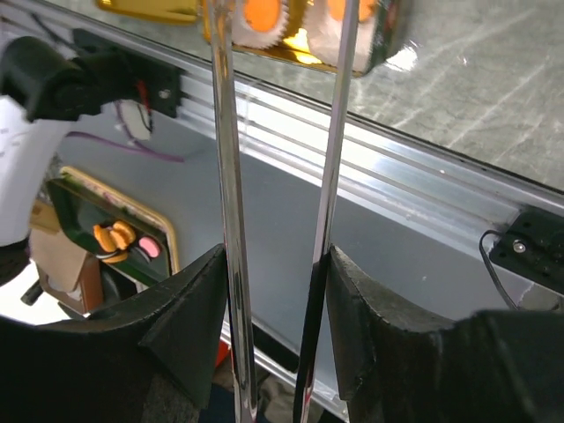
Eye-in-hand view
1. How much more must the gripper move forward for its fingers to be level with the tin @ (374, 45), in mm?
Around 183 mm.
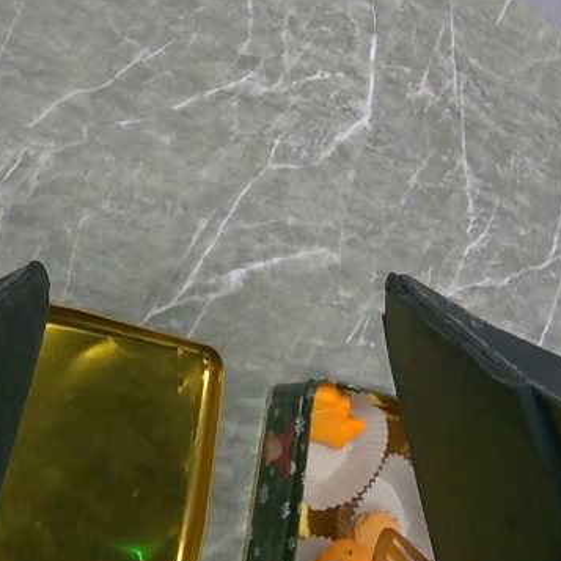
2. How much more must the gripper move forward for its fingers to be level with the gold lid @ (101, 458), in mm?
Around 34 mm.
